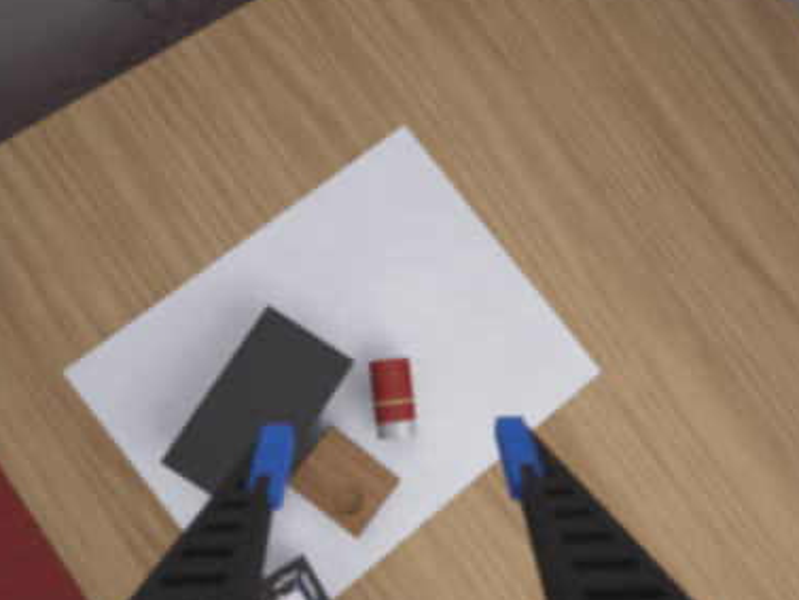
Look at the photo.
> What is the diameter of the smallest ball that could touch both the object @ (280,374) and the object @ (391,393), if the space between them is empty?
about 11 millimeters
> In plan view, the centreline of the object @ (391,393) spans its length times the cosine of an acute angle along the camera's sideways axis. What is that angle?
about 84°
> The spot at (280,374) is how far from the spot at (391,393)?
about 84 millimeters
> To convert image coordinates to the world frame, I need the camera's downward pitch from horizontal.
about 79°
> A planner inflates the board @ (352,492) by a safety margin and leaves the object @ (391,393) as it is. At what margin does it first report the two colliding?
about 13 millimeters
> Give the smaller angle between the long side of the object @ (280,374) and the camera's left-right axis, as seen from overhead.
about 58°
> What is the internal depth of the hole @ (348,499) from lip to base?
about 7 millimeters
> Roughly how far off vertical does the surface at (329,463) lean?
about 90°
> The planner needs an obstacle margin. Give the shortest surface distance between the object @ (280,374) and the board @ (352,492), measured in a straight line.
about 7 millimeters
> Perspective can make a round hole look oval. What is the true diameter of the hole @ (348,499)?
about 24 millimeters
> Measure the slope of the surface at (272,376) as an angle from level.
about 0°
